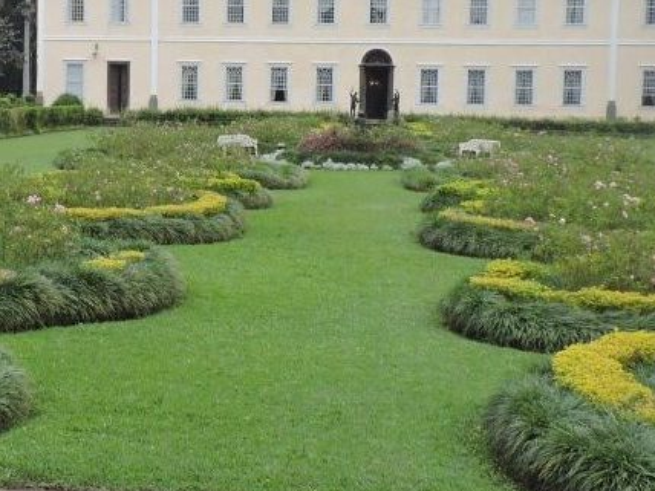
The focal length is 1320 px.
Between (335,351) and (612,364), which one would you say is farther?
(335,351)

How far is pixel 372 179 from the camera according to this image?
2126 centimetres

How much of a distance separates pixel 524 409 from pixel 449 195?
34.5ft

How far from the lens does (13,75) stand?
4477 cm

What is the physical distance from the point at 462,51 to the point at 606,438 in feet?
120

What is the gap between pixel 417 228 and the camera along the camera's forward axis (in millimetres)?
14475

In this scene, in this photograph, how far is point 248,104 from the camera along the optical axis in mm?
41636

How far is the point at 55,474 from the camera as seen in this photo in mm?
5243

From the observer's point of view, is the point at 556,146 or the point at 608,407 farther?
the point at 556,146

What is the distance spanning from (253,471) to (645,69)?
37.6 m

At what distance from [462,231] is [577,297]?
168 inches

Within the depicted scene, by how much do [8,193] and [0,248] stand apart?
363cm

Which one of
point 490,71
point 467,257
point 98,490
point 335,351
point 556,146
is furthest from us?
point 490,71

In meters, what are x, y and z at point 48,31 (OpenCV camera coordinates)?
(-8.96, -6.92, 41.67)

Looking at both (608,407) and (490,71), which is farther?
(490,71)

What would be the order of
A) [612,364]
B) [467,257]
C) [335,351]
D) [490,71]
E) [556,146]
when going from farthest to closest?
[490,71] > [556,146] > [467,257] > [335,351] > [612,364]

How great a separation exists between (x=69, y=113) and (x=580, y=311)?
95.9 ft

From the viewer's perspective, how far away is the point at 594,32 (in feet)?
134

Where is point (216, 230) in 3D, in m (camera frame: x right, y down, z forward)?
(-1.11, -0.15, 13.21)

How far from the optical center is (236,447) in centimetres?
587

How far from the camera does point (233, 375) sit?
7.41 m

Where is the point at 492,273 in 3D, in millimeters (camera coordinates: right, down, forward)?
(1192, 200, 9995)

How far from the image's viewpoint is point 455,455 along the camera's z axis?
5979 mm
